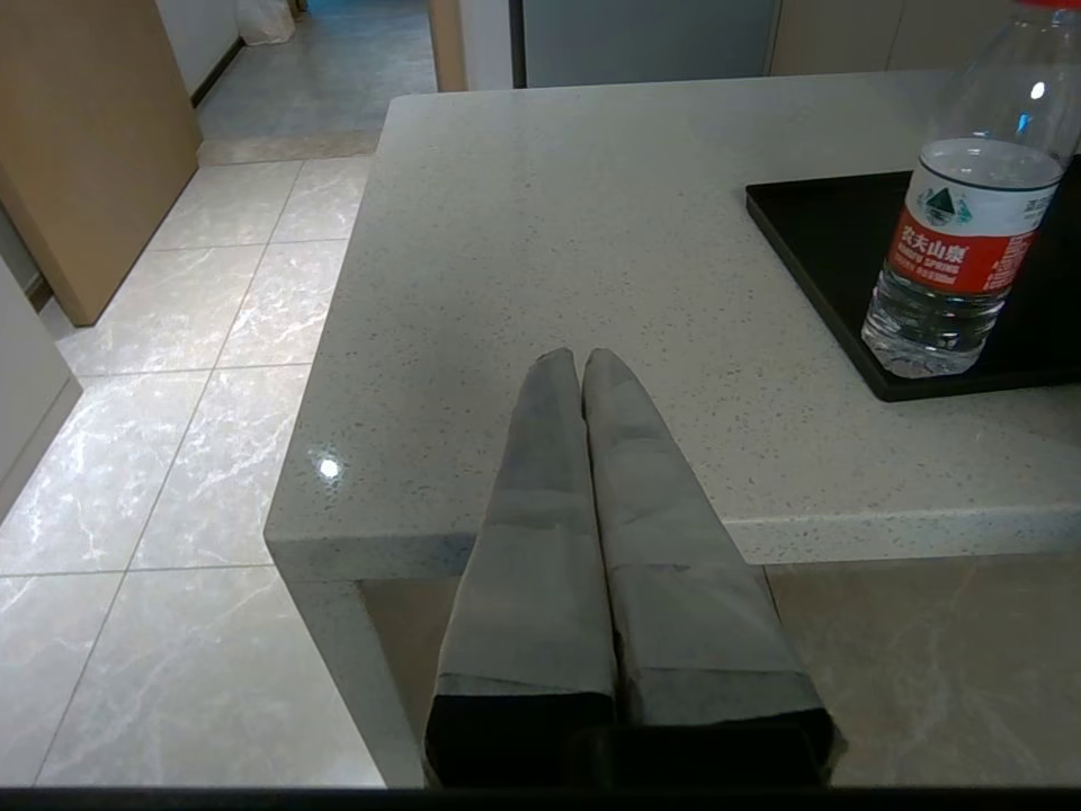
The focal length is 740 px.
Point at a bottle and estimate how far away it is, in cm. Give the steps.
Position in the image: (1008, 122)
Endpoints: (921, 152), (1044, 210)
Apparent size = √((1044 - 921)² + (210 - 152)²) = 136 px
Real size ≈ 6.6 cm
Distance = focal length · real size / apparent size = 740 · 6.6 / 136 = 35.9 cm
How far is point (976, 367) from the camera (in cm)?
44.6
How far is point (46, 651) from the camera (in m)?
1.314
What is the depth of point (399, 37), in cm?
393.9
